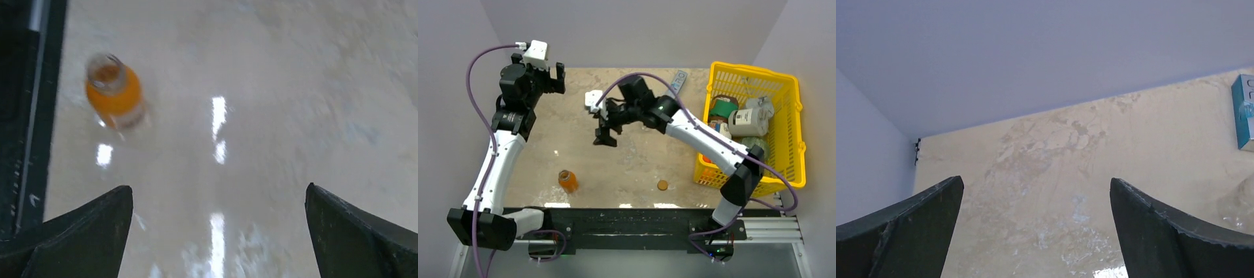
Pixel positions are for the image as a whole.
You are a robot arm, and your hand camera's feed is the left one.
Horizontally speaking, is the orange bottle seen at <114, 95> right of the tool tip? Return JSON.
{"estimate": false}
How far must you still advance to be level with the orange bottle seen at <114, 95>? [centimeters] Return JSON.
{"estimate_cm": 18.0}
